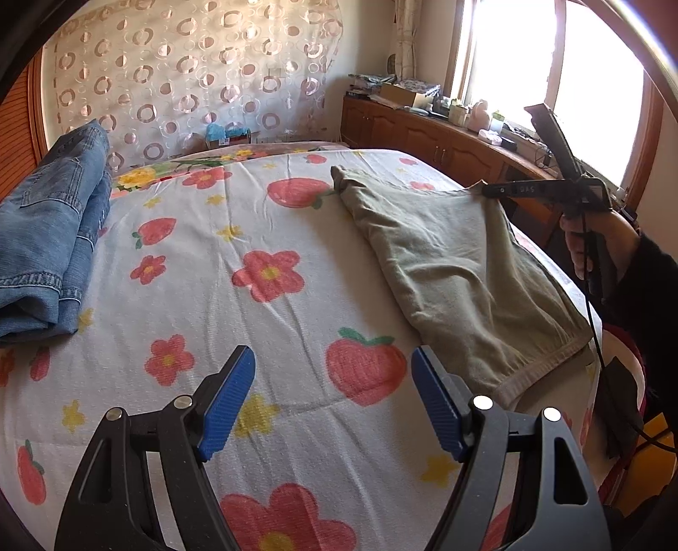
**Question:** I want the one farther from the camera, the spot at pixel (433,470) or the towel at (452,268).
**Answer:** the towel at (452,268)

